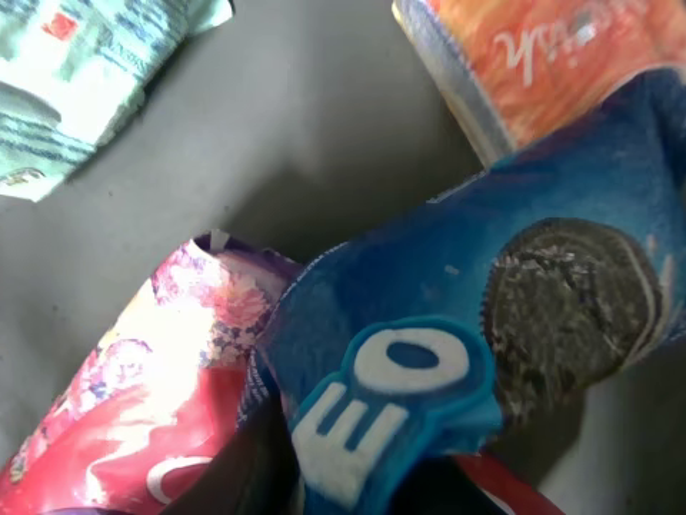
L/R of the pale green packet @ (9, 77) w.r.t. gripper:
left
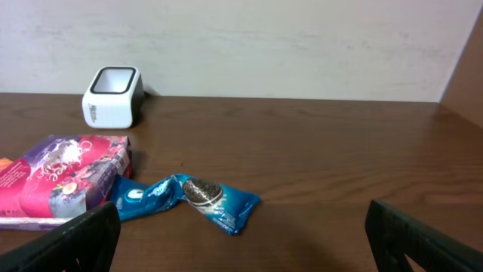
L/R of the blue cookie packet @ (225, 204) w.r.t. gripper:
left
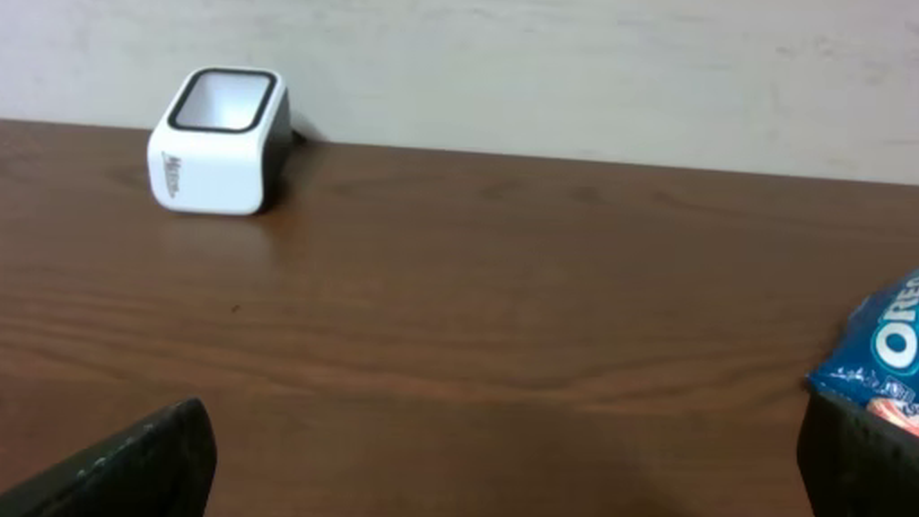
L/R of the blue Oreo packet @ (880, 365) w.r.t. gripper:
right
